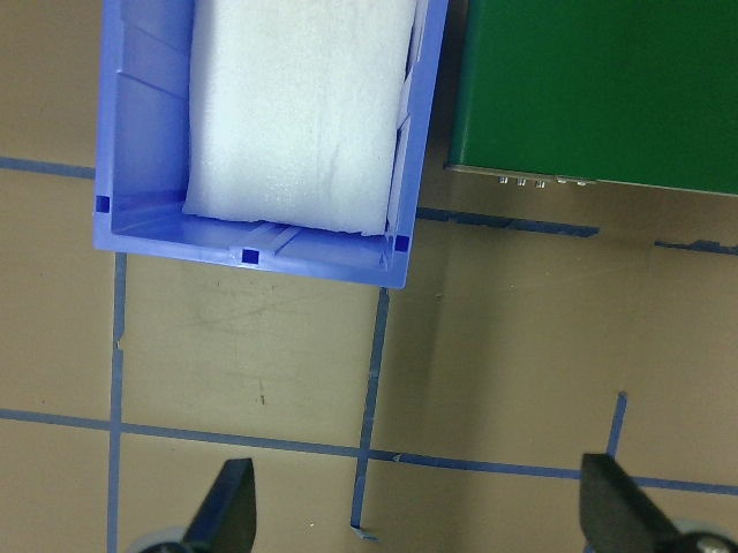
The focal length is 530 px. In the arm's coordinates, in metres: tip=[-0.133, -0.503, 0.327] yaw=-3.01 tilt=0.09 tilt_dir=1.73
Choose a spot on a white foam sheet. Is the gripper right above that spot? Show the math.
White foam sheet: at (295, 80)
Spot straight below the gripper: (385, 273)
Offset right in the image ≈ -0.071 m
Offset up in the image ≈ 0.162 m
Image right, in the arm's axes = (cos(yaw), sin(yaw)) = (cos(-3.01), sin(-3.01)) = (-0.991, -0.131)
Image up, in the arm's axes = (-sin(yaw), cos(yaw)) = (0.131, -0.991)
Move = offset right * image right + offset up * image up = -0.071 * (-0.991, -0.131) + 0.162 * (0.131, -0.991) = (0.092, -0.151) m
Target = tip + move = (-0.133, -0.503) + (0.092, -0.151) = (-0.041, -0.654) m
Distance to move = sqrt(0.092^2 + (-0.151)^2) = 0.177 m
Lined up (within 0.02 m)? 0.177 >= 0.02, so no
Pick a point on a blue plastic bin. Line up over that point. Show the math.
Blue plastic bin: at (147, 33)
Spot straight below the gripper: (385, 273)
Offset right in the image ≈ -0.157 m
Offset up in the image ≈ 0.178 m
Image right, in the arm's axes = (cos(yaw), sin(yaw)) = (cos(-3.01), sin(-3.01)) = (-0.991, -0.131)
Image up, in the arm's axes = (-sin(yaw), cos(yaw)) = (0.131, -0.991)
Move = offset right * image right + offset up * image up = -0.157 * (-0.991, -0.131) + 0.178 * (0.131, -0.991) = (0.179, -0.156) m
Target = tip + move = (-0.133, -0.503) + (0.179, -0.156) = (0.046, -0.659) m
Distance to move = sqrt(0.179^2 + (-0.156)^2) = 0.237 m
Lined up already (within 0.02 m)? 0.237 >= 0.02, so no
